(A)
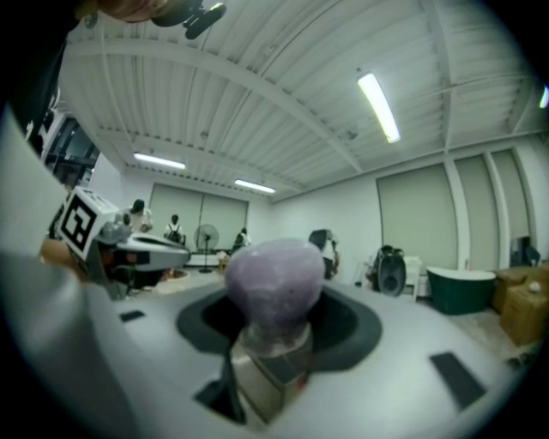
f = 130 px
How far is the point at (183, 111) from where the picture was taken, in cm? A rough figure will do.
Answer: Around 140 cm.
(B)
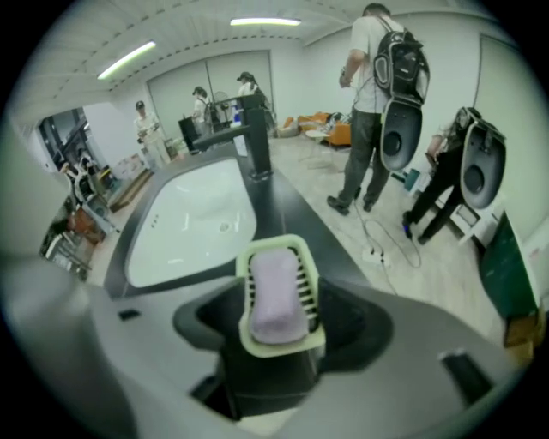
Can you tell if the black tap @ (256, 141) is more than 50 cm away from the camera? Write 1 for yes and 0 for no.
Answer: 0
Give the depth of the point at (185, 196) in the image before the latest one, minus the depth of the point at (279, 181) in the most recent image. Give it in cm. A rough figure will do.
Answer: 374 cm.
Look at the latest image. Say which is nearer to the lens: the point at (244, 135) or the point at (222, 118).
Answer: The point at (244, 135).
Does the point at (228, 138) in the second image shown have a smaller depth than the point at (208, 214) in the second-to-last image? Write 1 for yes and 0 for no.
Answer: 1
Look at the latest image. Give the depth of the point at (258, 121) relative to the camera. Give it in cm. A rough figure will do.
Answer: Around 22 cm.
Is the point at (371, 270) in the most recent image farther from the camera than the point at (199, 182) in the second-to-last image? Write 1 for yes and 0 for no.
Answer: 0
